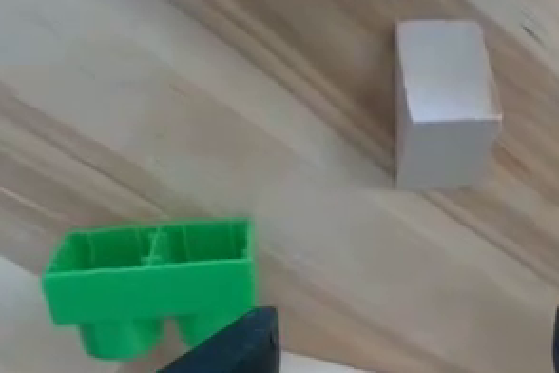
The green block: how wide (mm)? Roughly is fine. 40
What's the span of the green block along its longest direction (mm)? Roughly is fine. 63
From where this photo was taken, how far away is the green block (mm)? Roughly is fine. 187
